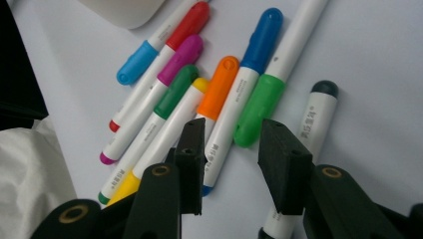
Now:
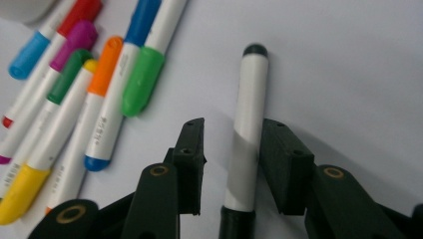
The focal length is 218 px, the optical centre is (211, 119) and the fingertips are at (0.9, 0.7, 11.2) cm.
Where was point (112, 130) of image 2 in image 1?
[220, 158]
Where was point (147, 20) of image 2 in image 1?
[267, 44]
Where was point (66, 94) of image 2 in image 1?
[174, 110]
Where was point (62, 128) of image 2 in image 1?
[166, 144]
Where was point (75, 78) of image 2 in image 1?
[184, 95]
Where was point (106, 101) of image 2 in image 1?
[218, 126]
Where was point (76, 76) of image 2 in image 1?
[185, 93]
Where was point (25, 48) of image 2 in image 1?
[133, 56]
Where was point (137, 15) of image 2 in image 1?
[257, 38]
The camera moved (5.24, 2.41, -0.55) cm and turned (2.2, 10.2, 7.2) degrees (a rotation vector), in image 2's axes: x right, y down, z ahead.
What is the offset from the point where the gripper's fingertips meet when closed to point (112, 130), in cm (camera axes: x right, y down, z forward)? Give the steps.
In image 1: (220, 158)
Lens distortion: small
Corrected for the turn = (220, 158) rotated by (-2.2, -10.2, -7.2) degrees = (186, 168)
Parallax in x = 186 - 112 = 74 px
Pixels from centre = 186 - 211 = -25 px
Depth = (focal length × move right - pixels from centre × move ahead) / parallax = (218 × 5.24 - (-25) × (-0.55)) / 74 = (1142.32 - 13.75) / 74 = 1128.57 / 74 = 15.3 cm
Right of the camera = (x - centre x) × depth / focal length = (112 - 211) × 15.3 / 218 = -6.9 cm
Down from the camera = (y - centre y) × depth / focal length = (130 - 119) × 15.3 / 218 = 0.8 cm
From the fingertips = (right, down, depth) - fingertips = (-6.9, 0.8, 15.3) - (0.9, 0.7, 11.2) = (-7.8, 0.1, 4.1) cm
Between the fingers? no
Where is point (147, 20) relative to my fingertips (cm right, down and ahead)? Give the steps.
In image 1: (267, 44)
Lens distortion: small
Corrected for the turn = (267, 44) rotated by (-2.2, -10.2, -7.2) degrees = (218, 51)
Parallax in x = 218 - 147 = 71 px
Pixels from centre = 218 - 211 = 7 px
Depth = (focal length × move right - pixels from centre × move ahead) / parallax = (218 × 5.24 - 7 × (-0.55)) / 71 = (1142.32 - (-3.85)) / 71 = 1146.17 / 71 = 16.1 cm
Right of the camera = (x - centre x) × depth / focal length = (147 - 211) × 16.1 / 218 = -4.7 cm
Down from the camera = (y - centre y) × depth / focal length = (20 - 119) × 16.1 / 218 = -7.3 cm
From the fingertips = (right, down, depth) - fingertips = (-4.7, -7.3, 16.1) - (0.9, 0.7, 11.2) = (-5.6, -8.0, 4.9) cm
Between the fingers? no
